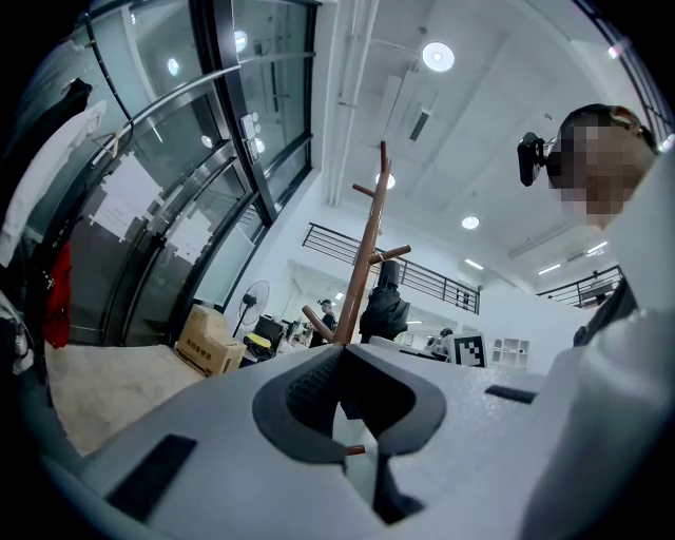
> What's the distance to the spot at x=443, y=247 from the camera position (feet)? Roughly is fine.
About 17ft.
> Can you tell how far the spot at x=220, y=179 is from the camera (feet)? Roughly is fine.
It's roughly 5ft from the lens.
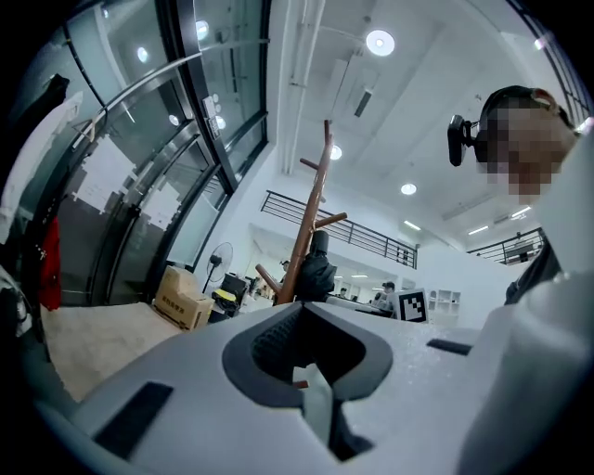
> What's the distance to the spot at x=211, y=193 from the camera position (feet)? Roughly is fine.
About 8ft.
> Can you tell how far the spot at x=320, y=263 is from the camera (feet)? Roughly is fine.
It's roughly 1ft from the lens.
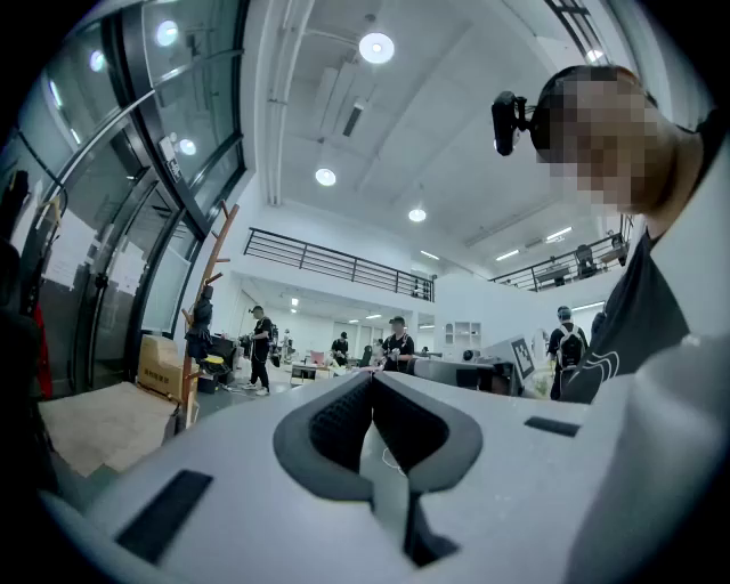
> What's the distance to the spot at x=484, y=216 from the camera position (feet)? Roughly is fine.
About 17ft.
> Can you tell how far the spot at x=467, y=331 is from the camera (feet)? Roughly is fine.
It's roughly 13ft from the lens.
